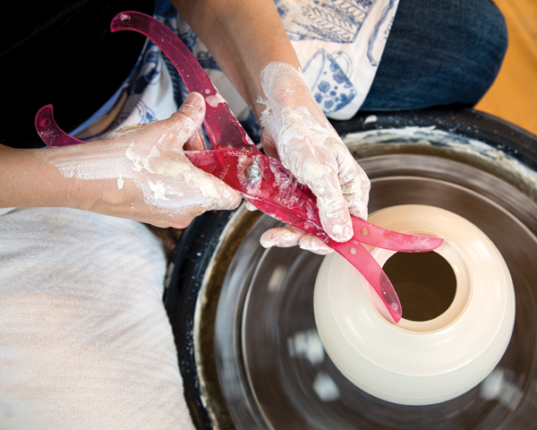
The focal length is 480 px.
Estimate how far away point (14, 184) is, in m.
0.331
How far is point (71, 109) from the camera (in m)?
0.400
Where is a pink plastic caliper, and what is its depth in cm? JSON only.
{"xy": [257, 166], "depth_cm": 34.5}
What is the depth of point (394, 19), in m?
0.436
